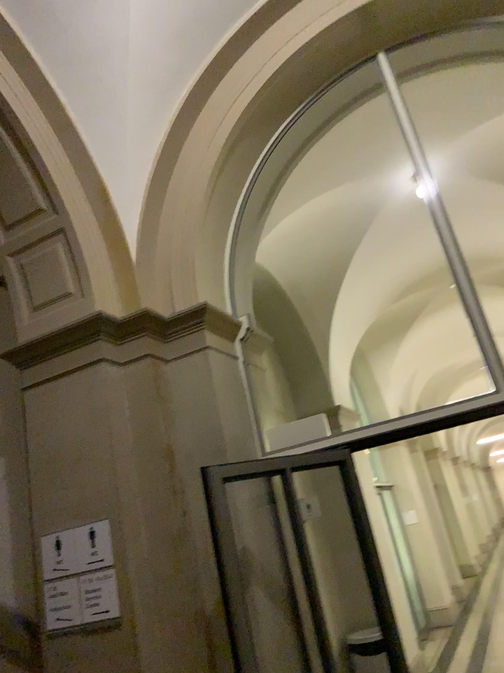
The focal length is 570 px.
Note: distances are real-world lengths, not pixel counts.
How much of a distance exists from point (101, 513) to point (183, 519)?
0.39 meters

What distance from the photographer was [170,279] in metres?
3.18

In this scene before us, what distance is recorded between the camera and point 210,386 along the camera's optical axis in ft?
10.0

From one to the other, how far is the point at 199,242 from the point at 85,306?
739 millimetres

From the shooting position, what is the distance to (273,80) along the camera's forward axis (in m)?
3.31

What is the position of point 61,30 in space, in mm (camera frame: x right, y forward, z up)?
(-983, 2893, 1578)

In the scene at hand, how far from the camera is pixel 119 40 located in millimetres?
2927

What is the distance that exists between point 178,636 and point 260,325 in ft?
6.56

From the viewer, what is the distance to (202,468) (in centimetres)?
276

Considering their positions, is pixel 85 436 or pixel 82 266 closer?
pixel 85 436

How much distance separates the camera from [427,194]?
3.13 m

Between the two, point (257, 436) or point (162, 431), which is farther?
point (257, 436)

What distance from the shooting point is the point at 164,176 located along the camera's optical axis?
10.8ft

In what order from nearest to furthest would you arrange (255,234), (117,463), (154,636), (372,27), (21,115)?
(154,636) → (117,463) → (21,115) → (372,27) → (255,234)

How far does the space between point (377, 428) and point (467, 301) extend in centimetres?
80

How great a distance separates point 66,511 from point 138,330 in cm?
97

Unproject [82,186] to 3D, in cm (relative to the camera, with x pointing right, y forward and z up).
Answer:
(-95, 316, 84)

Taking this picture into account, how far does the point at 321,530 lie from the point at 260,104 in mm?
2414

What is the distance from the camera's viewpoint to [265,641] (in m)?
2.58

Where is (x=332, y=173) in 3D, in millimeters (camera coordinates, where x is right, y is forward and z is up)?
(703, 4943, 1427)

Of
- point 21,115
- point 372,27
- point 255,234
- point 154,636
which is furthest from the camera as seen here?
point 255,234

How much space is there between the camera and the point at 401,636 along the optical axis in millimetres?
2567

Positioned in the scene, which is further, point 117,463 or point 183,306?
point 183,306
